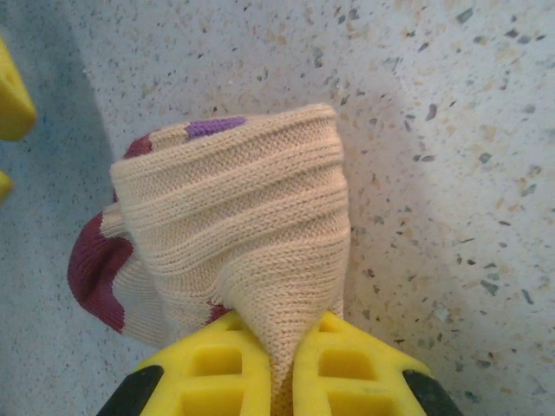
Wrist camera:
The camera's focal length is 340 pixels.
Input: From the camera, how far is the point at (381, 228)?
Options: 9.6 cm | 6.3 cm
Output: 9.6 cm
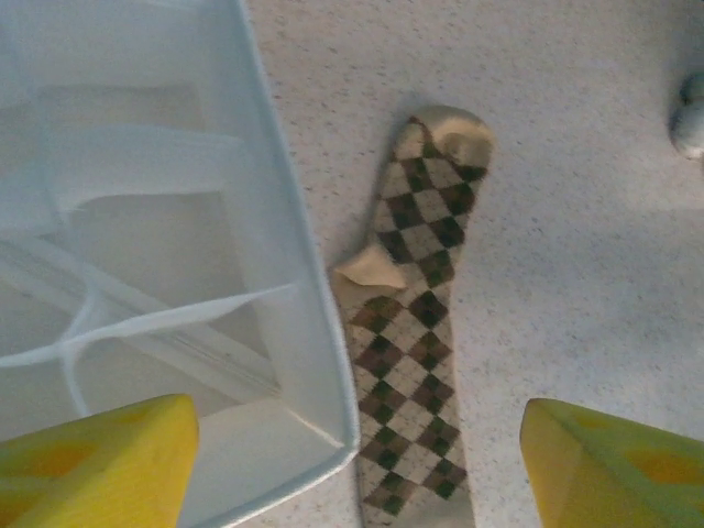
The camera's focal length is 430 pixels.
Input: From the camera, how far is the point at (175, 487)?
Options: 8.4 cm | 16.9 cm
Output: 8.4 cm
